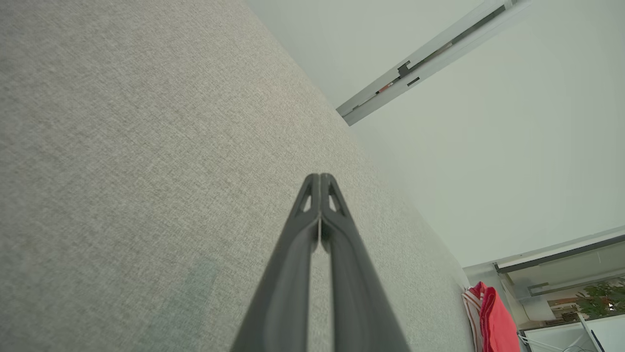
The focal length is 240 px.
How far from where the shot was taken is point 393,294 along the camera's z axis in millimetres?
275

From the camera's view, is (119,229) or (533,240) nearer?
(119,229)

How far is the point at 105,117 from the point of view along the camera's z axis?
137 millimetres

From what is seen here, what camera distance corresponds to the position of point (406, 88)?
666 millimetres

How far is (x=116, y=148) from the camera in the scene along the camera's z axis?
135mm

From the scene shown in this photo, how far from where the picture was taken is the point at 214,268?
0.15 m

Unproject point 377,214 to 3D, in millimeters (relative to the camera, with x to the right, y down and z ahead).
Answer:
(92, 65, 334)

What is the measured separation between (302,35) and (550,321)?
503.0cm

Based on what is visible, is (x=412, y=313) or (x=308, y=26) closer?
(x=412, y=313)

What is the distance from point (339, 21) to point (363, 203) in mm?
496

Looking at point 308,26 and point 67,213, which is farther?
point 308,26

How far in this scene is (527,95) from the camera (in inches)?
24.43

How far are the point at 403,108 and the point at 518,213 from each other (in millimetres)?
642

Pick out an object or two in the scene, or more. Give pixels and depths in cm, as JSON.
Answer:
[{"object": "garment", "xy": [495, 319], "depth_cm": 42.2}]

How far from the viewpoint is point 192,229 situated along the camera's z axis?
0.15 meters

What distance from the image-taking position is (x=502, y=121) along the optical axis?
26.59 inches

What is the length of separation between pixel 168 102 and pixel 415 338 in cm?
35.2

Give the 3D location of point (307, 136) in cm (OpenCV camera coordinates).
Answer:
(-0.5, -3.9, 28.9)
